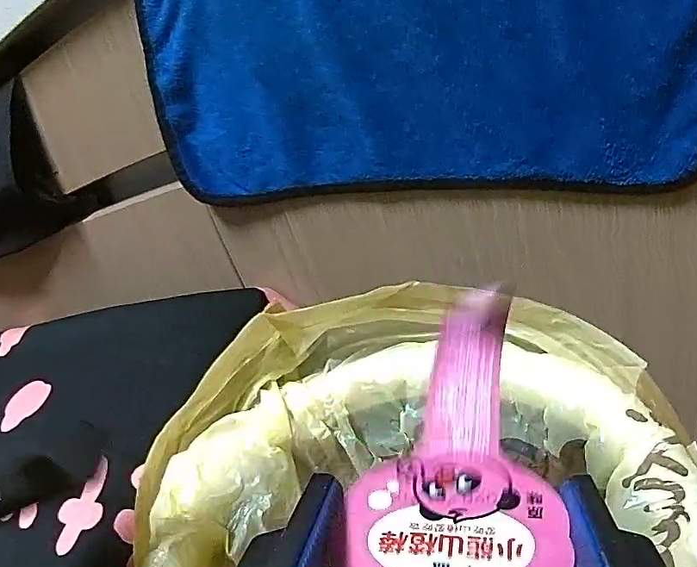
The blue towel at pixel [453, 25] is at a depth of 10.7 inches.
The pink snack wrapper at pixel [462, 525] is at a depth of 3.7 inches.
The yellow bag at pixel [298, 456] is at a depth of 9.8 inches.
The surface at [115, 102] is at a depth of 14.9 inches.
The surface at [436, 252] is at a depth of 14.2 inches.
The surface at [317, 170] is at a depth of 13.8 inches.
